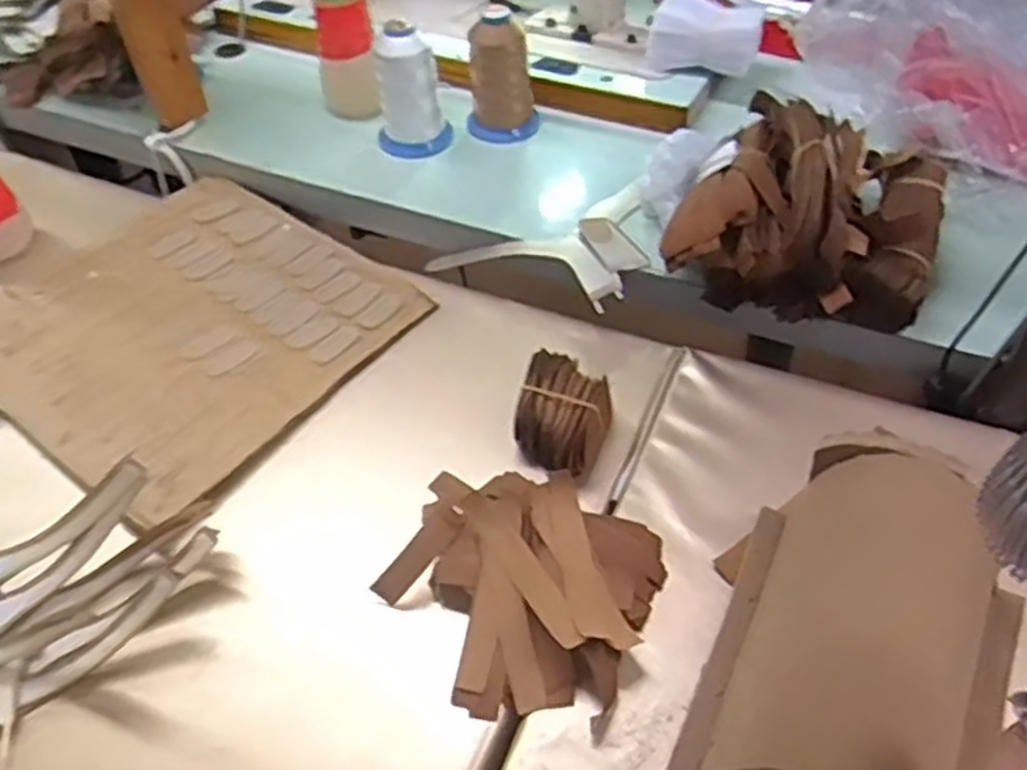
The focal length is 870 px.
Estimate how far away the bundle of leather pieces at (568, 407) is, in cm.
61.1
